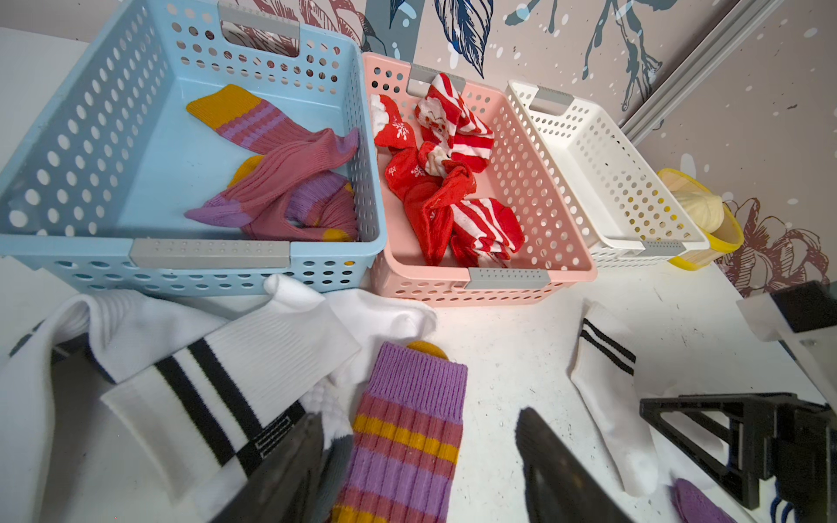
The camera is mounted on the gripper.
So, the white sock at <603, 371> or the pink basket at <484, 286>, which would you say is closer to the gripper's fingertips?
[A] the pink basket
[B] the white sock
Answer:
A
With respect to the blue basket at <117, 160>, does the pink basket at <484, 286> appear down or up in the frame?
[A] up
[B] down
Answer:
B
Compared with the white sock, which side is the blue basket at <117, 160> on in the image, left or right?
[A] right
[B] left
Answer:
B
If we drive the gripper forward 0.11 metres, do the fingertips go past the point where they'd be even with the blue basket at <117, 160>?
[A] Yes
[B] No
Answer:
B
